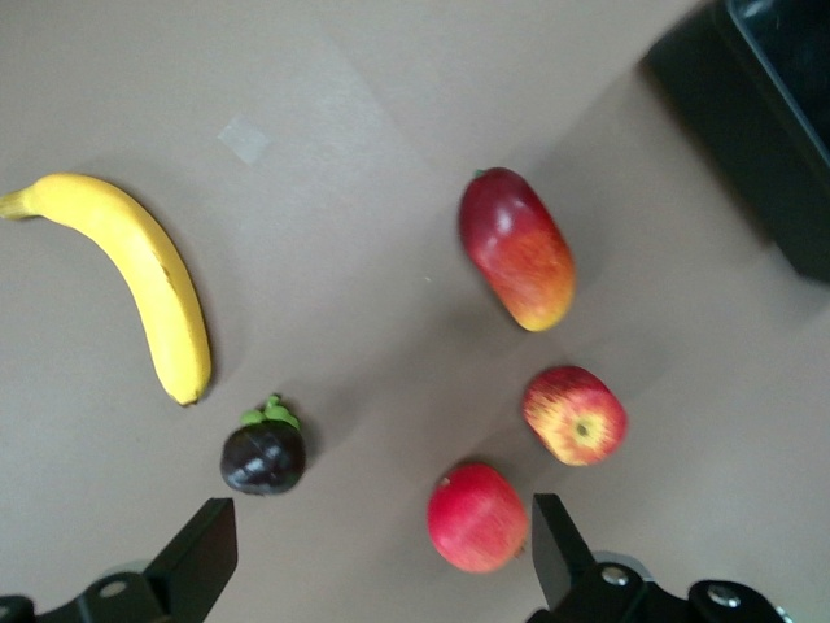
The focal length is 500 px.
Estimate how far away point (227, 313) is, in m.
0.38
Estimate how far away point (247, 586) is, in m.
0.44
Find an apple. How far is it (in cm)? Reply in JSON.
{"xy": [575, 414], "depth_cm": 35.5}
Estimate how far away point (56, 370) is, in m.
0.38
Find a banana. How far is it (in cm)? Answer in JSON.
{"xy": [79, 201], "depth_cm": 32.7}
